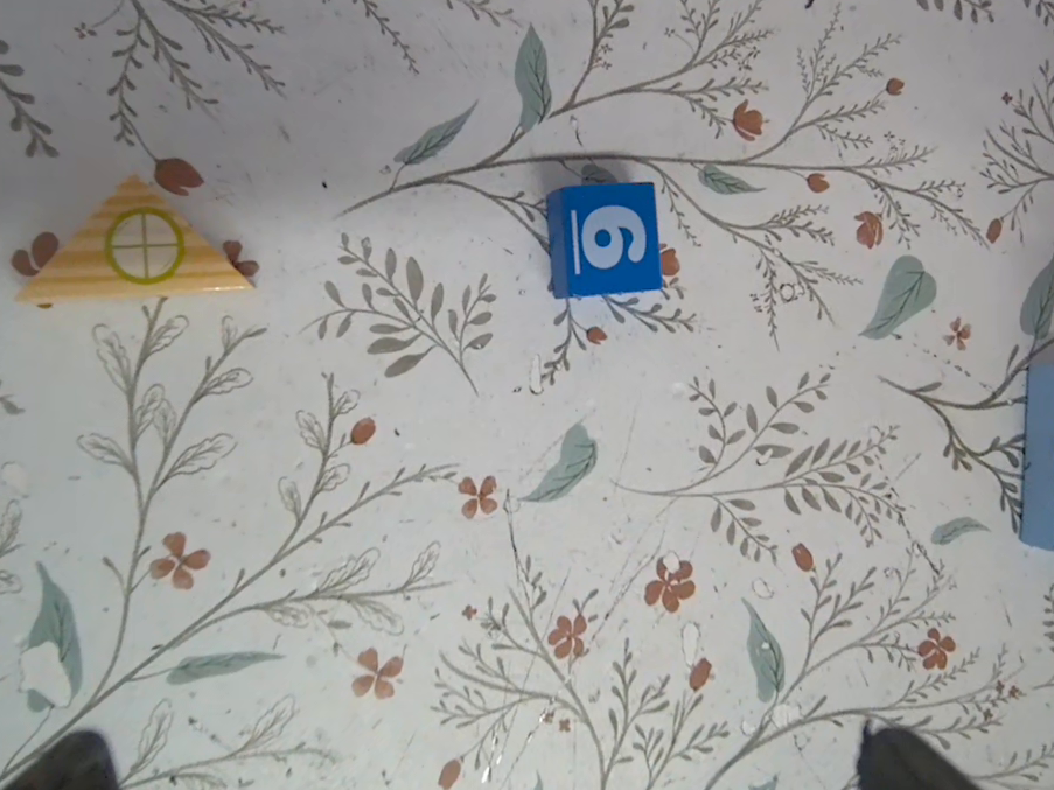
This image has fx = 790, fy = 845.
To slide the blue cube located at (605, 250) horizontally in the image until it touches the tan triangle, which way does the blue cube located at (605, 250) move, left or right?
a. right
b. left
Answer: b
Sweeping across the image from its right edge, which of the blue cube located at (605, 250) or the tan triangle would the gripper draw level with first?
a. the tan triangle
b. the blue cube
Answer: b
